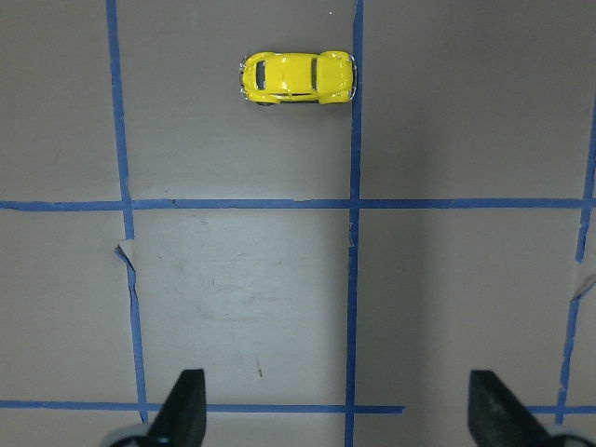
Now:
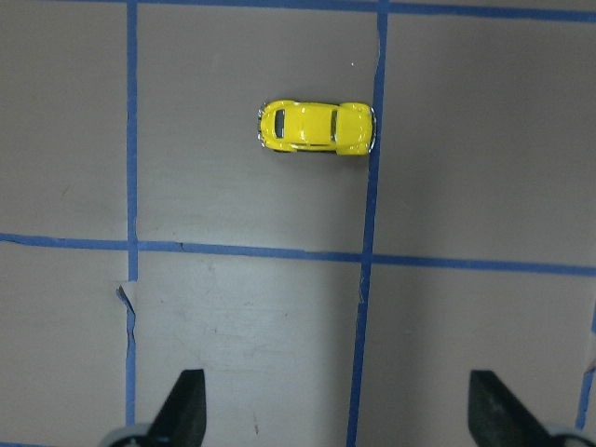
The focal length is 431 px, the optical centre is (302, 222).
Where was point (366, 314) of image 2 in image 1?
[356, 258]
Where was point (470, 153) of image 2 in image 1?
[450, 94]
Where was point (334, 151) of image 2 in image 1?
[317, 100]
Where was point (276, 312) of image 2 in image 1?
[270, 261]
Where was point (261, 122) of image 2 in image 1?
[243, 76]
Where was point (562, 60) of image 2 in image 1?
out of view
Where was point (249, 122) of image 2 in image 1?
[231, 76]
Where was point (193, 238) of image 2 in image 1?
[185, 195]
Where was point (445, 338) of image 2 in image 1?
[433, 276]
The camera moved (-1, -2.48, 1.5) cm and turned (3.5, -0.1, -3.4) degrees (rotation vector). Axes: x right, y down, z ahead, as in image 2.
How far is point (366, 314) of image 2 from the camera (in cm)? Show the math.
Match in image 1: (356, 258)
Lens distortion: small
With the camera's turn undone = (356, 258) rotated by (-3.5, 0.1, 3.4) degrees = (354, 288)
Parallax in y = 288 - 314 = -26 px
Pixels from centre = 288 - 222 = 66 px
Depth = (focal length * move down - pixels from centre * move ahead) / parallax = (431 * (-2.48) - 66 * 1.5) / (-26) = (-1068.88 - 99) / (-26) = -1167.88 / (-26) = 44.9 cm
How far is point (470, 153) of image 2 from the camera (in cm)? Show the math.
Match in image 1: (450, 94)
Lens distortion: small
With the camera's turn undone = (450, 94) rotated by (-3.5, 0.1, 3.4) degrees = (455, 131)
Parallax in y = 131 - 153 = -22 px
Pixels from centre = 131 - 222 = -91 px
Depth = (focal length * move down - pixels from centre * move ahead) / parallax = (431 * (-2.48) - (-91) * 1.5) / (-22) = (-1068.88 - (-136.5)) / (-22) = -932.38 / (-22) = 42.4 cm
